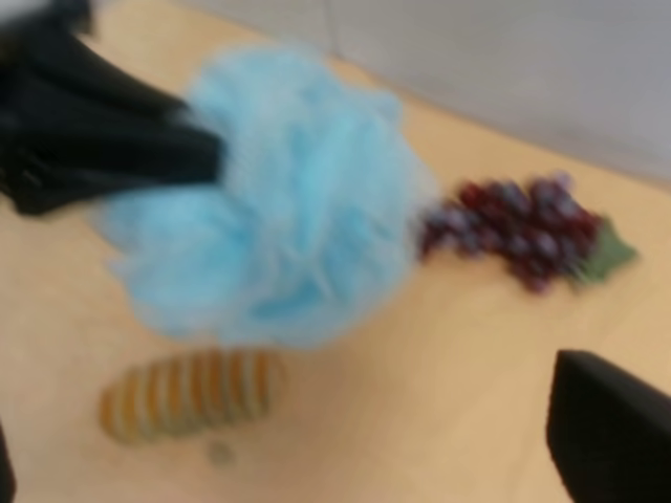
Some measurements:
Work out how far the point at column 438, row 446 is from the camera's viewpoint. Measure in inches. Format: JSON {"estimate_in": 18.8}
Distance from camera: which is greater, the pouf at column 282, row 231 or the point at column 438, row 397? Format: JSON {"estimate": "point at column 438, row 397"}
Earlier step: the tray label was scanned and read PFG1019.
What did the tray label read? It read PFG1019.
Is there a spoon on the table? No, there's no spoon.
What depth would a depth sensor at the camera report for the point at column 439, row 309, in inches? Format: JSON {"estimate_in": 21.1}
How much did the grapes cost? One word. Unknown
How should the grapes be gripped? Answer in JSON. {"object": "grapes", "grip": "gentle", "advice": "close slowly around the bunch and avoid squeezing"}
